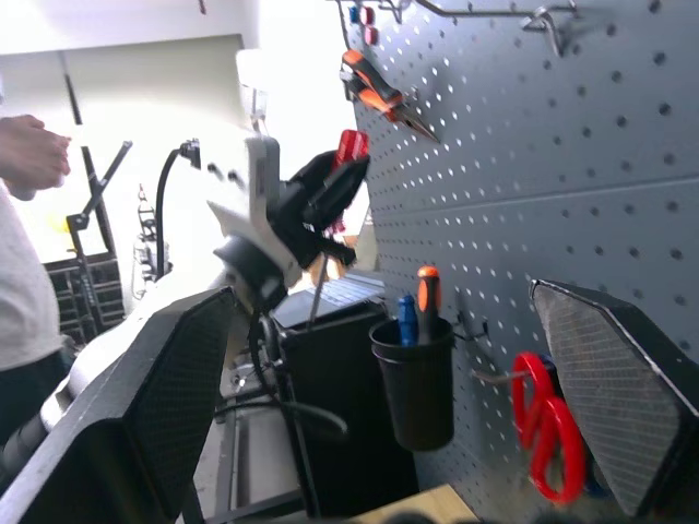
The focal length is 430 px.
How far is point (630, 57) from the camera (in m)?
0.21
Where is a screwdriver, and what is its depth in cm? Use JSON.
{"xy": [430, 288], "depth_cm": 41.9}
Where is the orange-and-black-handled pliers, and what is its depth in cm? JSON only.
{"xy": [367, 84], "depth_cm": 47.3}
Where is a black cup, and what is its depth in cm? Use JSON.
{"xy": [416, 371], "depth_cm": 38.5}
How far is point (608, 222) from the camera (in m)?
0.24
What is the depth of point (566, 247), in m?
0.28
